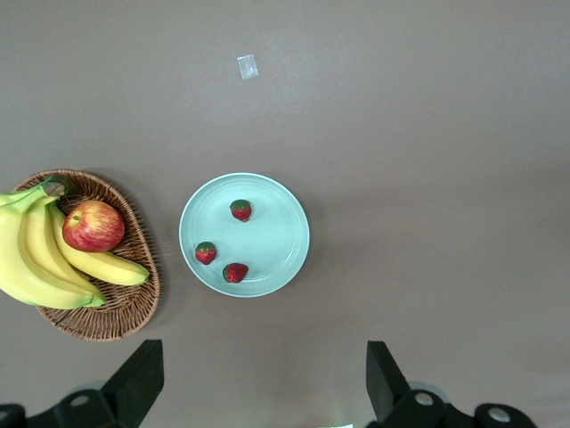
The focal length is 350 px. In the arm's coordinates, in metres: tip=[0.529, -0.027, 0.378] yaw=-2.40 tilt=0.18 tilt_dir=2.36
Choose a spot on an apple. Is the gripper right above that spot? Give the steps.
Apple: at (93, 226)
Going straight down, the gripper lands at: (278, 194)
Gap right in the picture ~ -0.250 m
Gap up in the picture ~ -0.026 m
Picture right, in the arm's axes = (cos(yaw), sin(yaw)) = (cos(-2.40), sin(-2.40)) = (-0.737, -0.675)
Picture up, in the arm's axes = (-sin(yaw), cos(yaw)) = (0.675, -0.737)
Move = gap right * picture right + gap up * picture up = -0.250 * (-0.737, -0.675) + (-0.026) * (0.675, -0.737) = (0.167, 0.188) m
Target = tip + move = (0.529, -0.027) + (0.167, 0.188) = (0.696, 0.161) m
Length of the move = sqrt(0.167**2 + 0.188**2) = 0.251 m
Lined up (within 0.02 m)? 0.251 >= 0.02, so no
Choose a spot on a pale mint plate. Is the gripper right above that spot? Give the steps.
Pale mint plate: at (270, 242)
Going straight down, the gripper lands at: (278, 194)
Gap right in the picture ~ -0.015 m
Gap up in the picture ~ -0.079 m
Picture right, in the arm's axes = (cos(yaw), sin(yaw)) = (cos(-2.40), sin(-2.40)) = (-0.737, -0.675)
Picture up, in the arm's axes = (-sin(yaw), cos(yaw)) = (0.675, -0.737)
Move = gap right * picture right + gap up * picture up = -0.015 * (-0.737, -0.675) + (-0.079) * (0.675, -0.737) = (-0.042, 0.068) m
Target = tip + move = (0.529, -0.027) + (-0.042, 0.068) = (0.487, 0.041) m
Length of the move = sqrt((-0.042)**2 + 0.068**2) = 0.080 m
Lined up (within 0.02 m)? 0.080 >= 0.02, so no
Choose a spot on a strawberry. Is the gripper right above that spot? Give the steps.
Strawberry: at (234, 272)
Going straight down, the gripper lands at: (278, 194)
Gap right in the picture ~ -0.070 m
Gap up in the picture ~ -0.115 m
Picture right, in the arm's axes = (cos(yaw), sin(yaw)) = (cos(-2.40), sin(-2.40)) = (-0.737, -0.675)
Picture up, in the arm's axes = (-sin(yaw), cos(yaw)) = (0.675, -0.737)
Move = gap right * picture right + gap up * picture up = -0.070 * (-0.737, -0.675) + (-0.115) * (0.675, -0.737) = (-0.026, 0.132) m
Target = tip + move = (0.529, -0.027) + (-0.026, 0.132) = (0.503, 0.105) m
Length of the move = sqrt((-0.026)**2 + 0.132**2) = 0.135 m
Lined up (within 0.02 m)? 0.135 >= 0.02, so no
